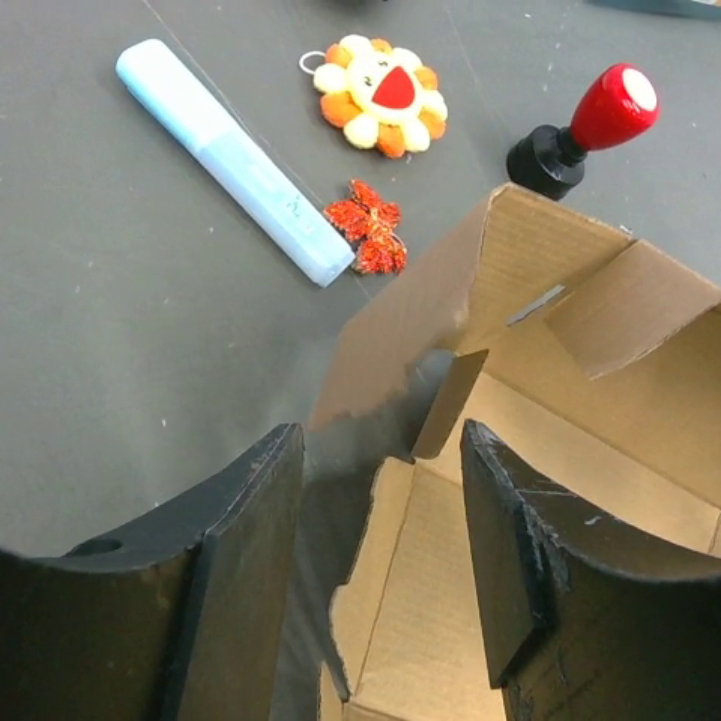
Operator: For the cardboard @ (613,367) to reach the flower toy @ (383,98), which vertical direction in the image does it need to move?
Robot: up
Operator: Direction check: does moving the flower toy to the cardboard @ (613,367) mean going left or right in the image?
Robot: right
Operator: relative to the camera, is the cardboard @ (613,367) farther or closer than the flower toy?
Robot: closer
